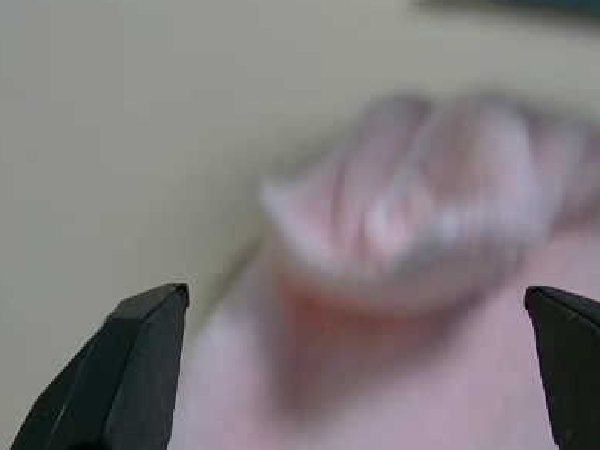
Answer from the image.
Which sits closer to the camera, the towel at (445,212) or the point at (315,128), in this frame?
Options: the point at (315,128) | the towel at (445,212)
the towel at (445,212)
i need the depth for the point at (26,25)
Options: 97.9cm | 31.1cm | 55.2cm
55.2cm
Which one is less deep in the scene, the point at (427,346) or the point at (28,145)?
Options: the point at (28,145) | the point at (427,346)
the point at (427,346)
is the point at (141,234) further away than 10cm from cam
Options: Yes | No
Yes
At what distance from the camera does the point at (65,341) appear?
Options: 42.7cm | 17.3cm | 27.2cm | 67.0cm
27.2cm
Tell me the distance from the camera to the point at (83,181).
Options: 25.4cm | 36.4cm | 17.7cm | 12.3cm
36.4cm
